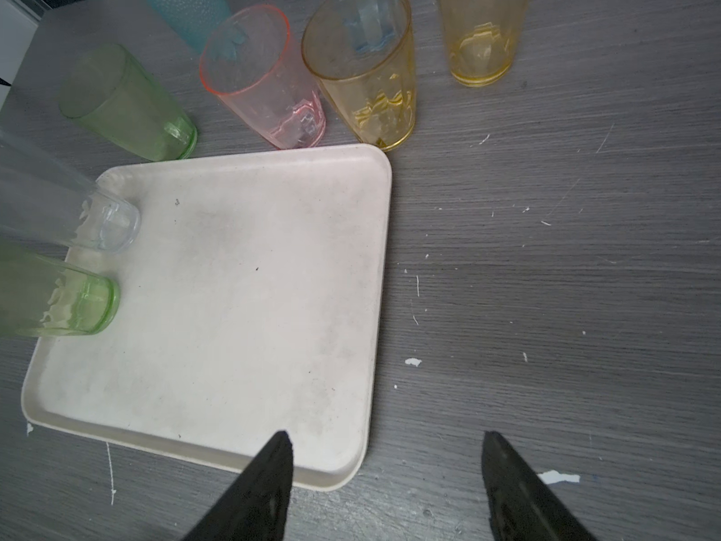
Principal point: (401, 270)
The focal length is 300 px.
Question: Please state where the tall green tumbler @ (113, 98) is relative to the camera as three numbers (x, y, z) in inches, using axes x right, y down, z forward.
Answer: (-10.0, -5.8, 10.9)

